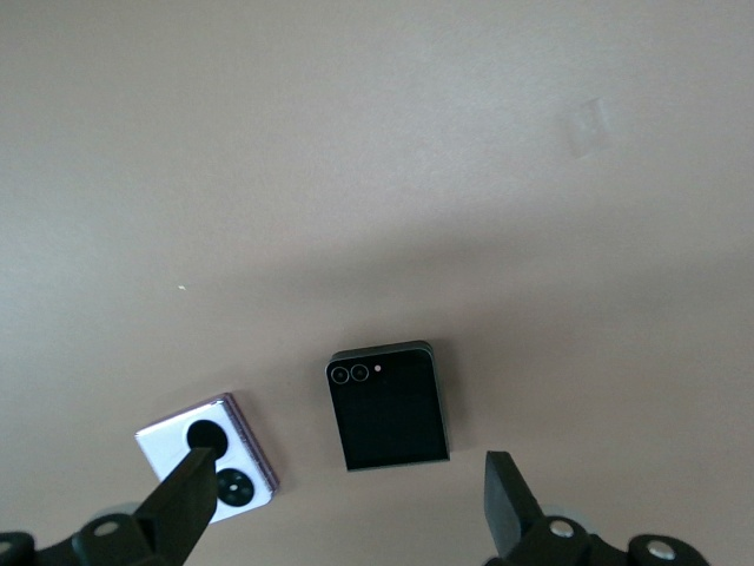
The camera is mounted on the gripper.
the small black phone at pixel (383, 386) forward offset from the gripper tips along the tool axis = 13.5 cm
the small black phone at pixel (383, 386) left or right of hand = right
